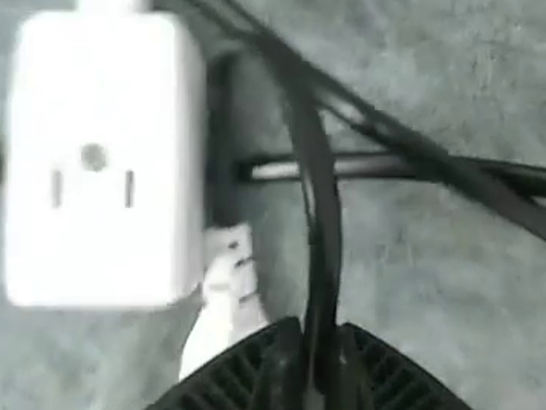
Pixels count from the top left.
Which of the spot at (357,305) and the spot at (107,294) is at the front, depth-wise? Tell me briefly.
The nearer one is the spot at (107,294).
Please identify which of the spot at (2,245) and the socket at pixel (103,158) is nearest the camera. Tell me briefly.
Closer: the socket at pixel (103,158)
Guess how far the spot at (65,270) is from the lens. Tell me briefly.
Depth: 13 cm.
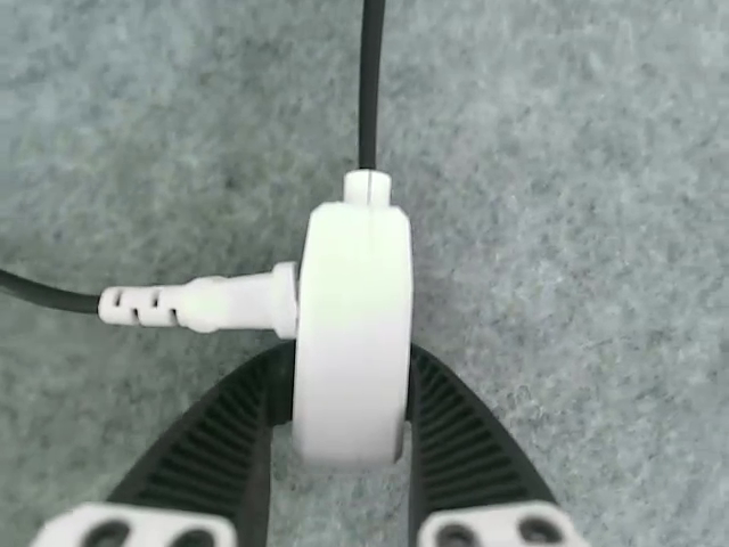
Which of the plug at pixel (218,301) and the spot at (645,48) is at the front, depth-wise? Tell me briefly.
The nearer one is the plug at pixel (218,301).
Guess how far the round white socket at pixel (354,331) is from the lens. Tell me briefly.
Depth: 9 cm.
